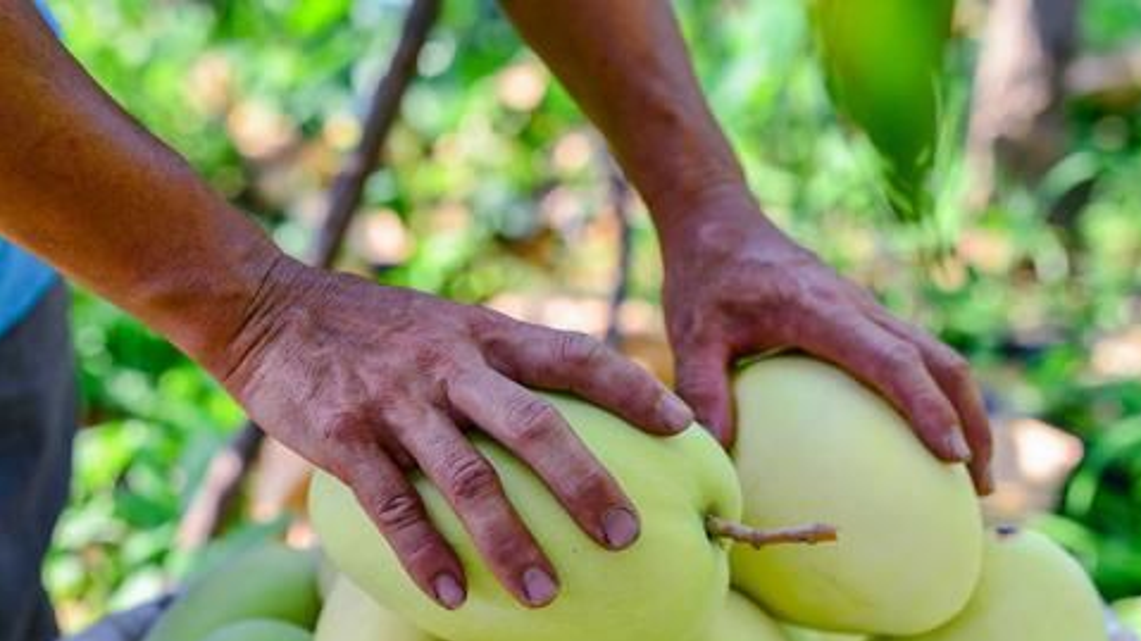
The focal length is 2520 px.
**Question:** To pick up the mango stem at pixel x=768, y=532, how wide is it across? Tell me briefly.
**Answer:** Close to 0.3 inches.

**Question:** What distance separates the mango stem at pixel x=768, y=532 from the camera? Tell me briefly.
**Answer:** Roughly 40.6 inches.

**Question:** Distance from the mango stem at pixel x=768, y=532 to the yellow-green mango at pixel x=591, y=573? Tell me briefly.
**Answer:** Roughly 3.3 inches in a straight line.

